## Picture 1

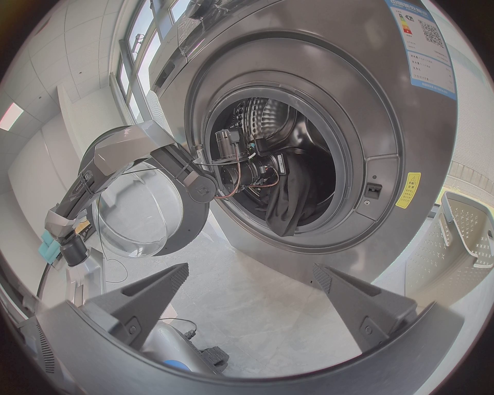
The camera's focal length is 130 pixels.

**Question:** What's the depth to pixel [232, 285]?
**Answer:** 52.1 centimetres

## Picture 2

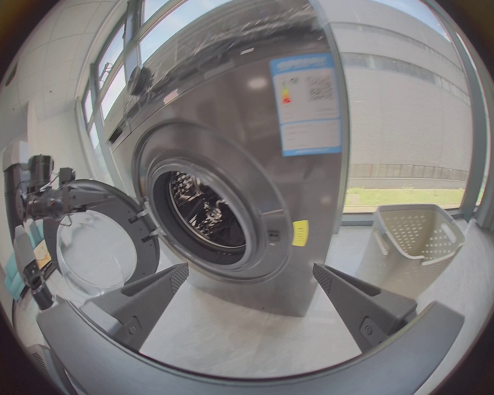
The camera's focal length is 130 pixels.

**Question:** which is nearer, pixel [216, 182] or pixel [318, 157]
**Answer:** pixel [318, 157]

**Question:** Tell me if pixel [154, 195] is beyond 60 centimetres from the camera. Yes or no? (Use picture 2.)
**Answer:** no

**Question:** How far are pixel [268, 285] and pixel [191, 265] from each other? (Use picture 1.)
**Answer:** 43.0 centimetres

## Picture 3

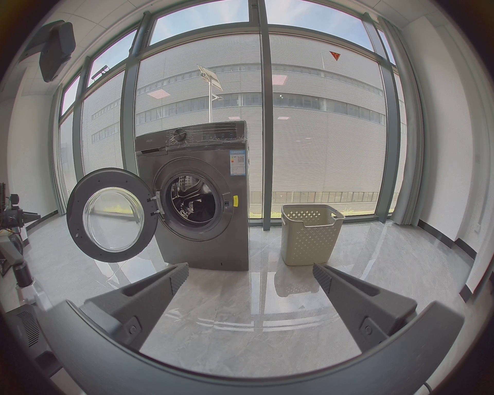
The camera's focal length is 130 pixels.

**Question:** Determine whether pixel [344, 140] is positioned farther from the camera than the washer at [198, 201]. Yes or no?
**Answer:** yes

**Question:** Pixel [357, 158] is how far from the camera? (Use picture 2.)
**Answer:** 58.3 centimetres

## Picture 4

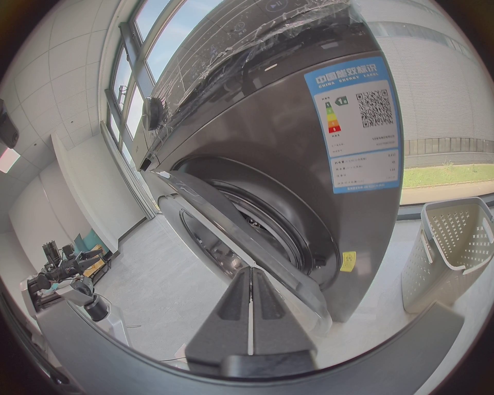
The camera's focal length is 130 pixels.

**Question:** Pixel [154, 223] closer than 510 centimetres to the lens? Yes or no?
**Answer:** yes

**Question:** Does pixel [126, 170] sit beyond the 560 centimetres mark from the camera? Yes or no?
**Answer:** no

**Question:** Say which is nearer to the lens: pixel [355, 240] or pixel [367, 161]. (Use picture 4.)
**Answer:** pixel [367, 161]

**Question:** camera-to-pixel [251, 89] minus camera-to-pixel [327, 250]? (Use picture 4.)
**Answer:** -7.1 centimetres

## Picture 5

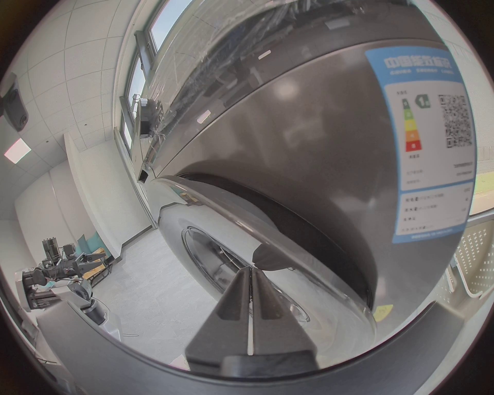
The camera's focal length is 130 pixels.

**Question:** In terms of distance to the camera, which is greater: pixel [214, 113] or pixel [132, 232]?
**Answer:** pixel [132, 232]

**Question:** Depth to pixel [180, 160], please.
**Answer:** 14.9 centimetres

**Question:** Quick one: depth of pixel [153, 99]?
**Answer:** 12.4 centimetres

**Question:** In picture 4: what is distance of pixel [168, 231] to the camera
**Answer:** 180.7 centimetres

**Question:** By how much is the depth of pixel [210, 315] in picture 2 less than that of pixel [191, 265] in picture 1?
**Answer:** 19.0 centimetres

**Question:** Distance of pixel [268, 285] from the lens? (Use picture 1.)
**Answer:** 48.4 centimetres

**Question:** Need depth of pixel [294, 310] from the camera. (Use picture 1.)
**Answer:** 37.6 centimetres

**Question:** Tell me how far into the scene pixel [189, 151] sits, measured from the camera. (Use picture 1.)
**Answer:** 35.1 centimetres

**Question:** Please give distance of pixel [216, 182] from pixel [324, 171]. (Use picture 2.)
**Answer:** 15.3 centimetres

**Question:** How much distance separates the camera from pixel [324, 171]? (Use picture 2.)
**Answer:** 13.9 centimetres

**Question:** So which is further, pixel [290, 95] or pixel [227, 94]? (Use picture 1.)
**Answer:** pixel [227, 94]

